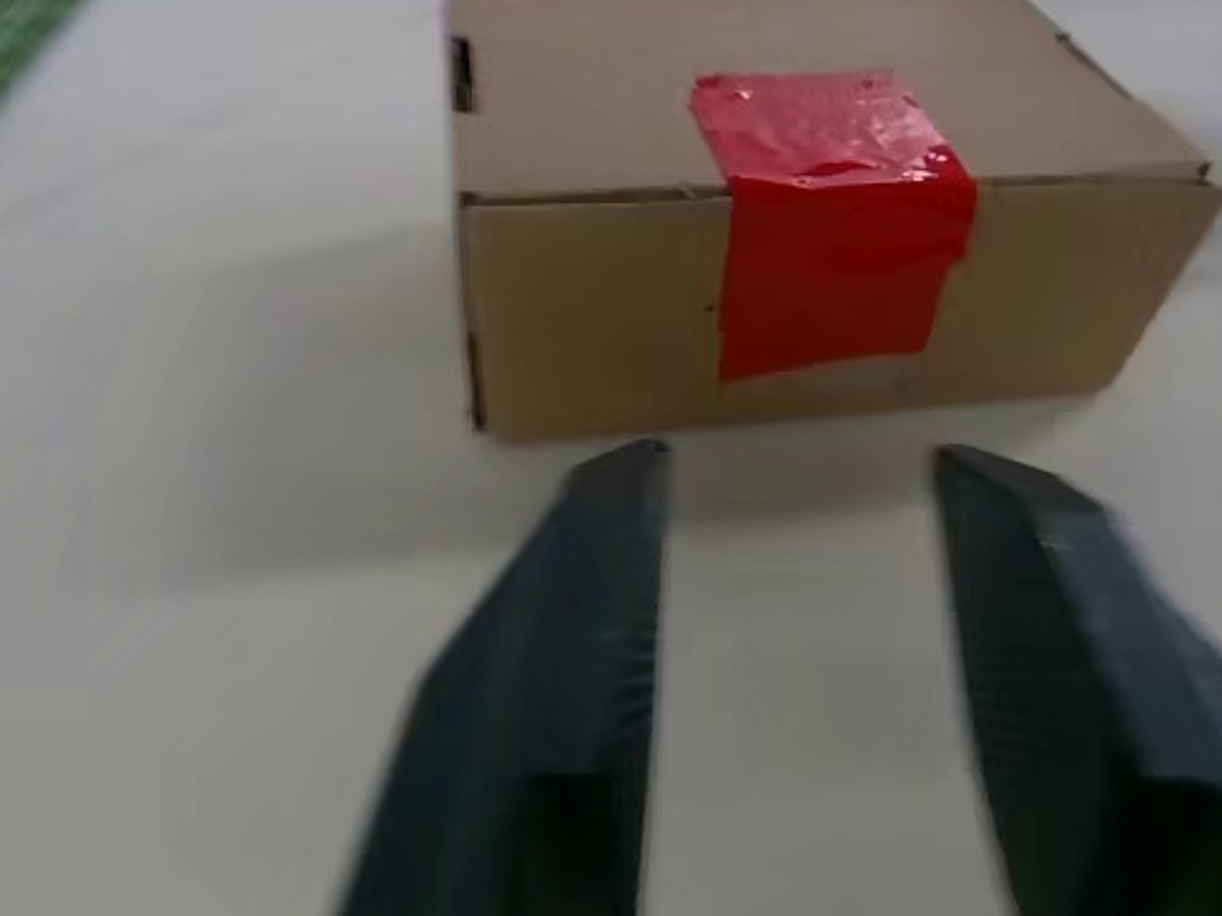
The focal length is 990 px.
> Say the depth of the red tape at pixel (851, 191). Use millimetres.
177
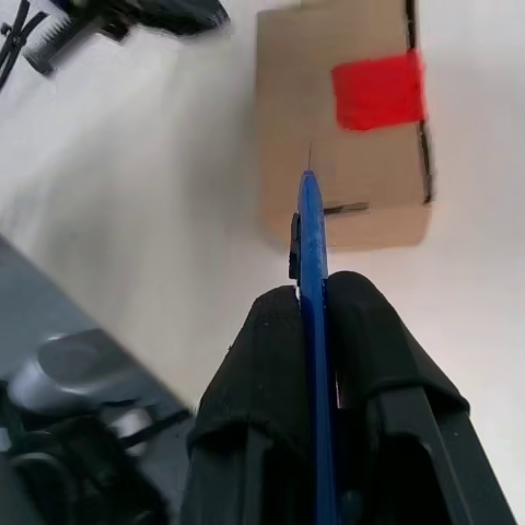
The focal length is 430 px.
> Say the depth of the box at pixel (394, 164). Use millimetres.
231
